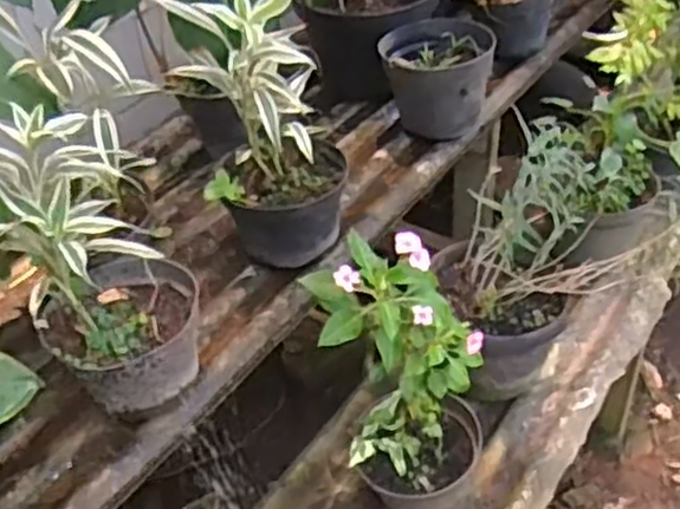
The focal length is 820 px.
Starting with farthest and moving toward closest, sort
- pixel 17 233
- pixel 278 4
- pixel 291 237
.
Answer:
pixel 291 237 → pixel 278 4 → pixel 17 233

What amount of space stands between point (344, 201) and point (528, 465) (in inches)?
19.74

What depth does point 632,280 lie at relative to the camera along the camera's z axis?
4.958 feet

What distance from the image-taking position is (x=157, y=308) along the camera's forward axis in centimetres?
99.4

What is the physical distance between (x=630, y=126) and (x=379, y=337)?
696mm

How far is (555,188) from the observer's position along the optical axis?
1170 millimetres

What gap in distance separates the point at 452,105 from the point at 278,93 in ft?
1.36

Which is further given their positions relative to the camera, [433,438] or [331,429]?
[331,429]

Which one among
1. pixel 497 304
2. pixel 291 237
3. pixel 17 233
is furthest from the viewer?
pixel 497 304

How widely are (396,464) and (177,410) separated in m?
0.29

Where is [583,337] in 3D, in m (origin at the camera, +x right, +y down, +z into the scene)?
(0.431, 0.146, 1.430)

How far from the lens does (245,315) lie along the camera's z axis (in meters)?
1.15

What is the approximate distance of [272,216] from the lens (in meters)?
1.12

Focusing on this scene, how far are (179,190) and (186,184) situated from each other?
0.054 ft

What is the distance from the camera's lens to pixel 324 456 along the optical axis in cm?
129.0

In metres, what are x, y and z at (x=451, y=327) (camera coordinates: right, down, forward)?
(0.140, 0.092, 1.024)

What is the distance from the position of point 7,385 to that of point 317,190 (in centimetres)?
48.9

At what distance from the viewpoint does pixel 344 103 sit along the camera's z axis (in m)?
1.51

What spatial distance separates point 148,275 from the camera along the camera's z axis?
3.320 feet

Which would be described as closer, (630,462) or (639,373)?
(630,462)

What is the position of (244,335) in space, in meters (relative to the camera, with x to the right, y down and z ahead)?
(-0.126, 0.108, 1.091)

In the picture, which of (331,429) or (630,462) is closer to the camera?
(331,429)

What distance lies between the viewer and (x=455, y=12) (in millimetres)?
1609
